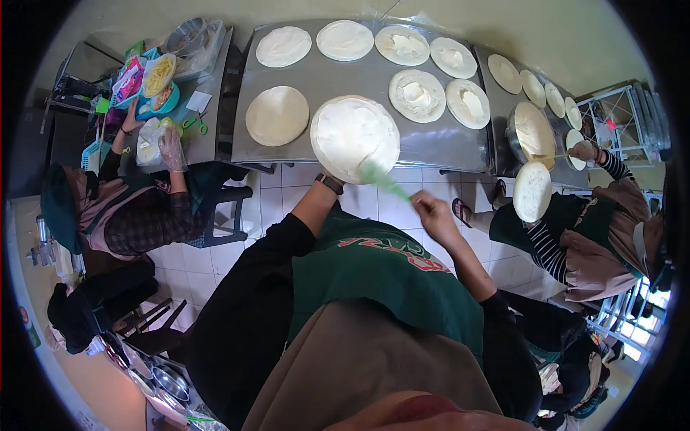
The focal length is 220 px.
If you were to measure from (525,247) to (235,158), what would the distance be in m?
1.07

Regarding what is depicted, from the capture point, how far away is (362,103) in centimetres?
43.6

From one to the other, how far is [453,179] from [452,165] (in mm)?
780

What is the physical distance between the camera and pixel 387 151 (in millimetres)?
460

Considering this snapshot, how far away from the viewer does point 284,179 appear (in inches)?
52.90

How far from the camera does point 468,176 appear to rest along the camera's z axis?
4.460 ft

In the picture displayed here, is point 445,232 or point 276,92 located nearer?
point 445,232

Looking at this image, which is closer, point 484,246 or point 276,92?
point 276,92

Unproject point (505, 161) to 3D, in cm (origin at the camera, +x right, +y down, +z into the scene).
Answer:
(62.4, -19.7, 66.9)

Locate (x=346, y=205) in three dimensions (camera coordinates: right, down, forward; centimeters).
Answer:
(1.4, -4.3, 132.4)

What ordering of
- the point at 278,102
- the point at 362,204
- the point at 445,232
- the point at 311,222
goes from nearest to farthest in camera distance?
the point at 445,232, the point at 311,222, the point at 278,102, the point at 362,204

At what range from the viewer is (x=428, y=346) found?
16.3 cm

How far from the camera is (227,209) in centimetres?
133.7

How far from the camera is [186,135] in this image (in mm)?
587

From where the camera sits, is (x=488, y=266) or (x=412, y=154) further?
(x=488, y=266)

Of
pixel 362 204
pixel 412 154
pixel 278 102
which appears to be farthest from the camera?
pixel 362 204

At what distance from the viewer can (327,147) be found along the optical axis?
0.42 meters

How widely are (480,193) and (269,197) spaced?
1.44 metres

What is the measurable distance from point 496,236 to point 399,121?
2.419 feet

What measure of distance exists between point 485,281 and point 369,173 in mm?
316

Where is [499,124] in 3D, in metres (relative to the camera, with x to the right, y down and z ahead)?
(0.608, -0.348, 0.658)

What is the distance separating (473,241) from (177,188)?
175.3 centimetres

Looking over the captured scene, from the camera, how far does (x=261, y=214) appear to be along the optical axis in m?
1.36
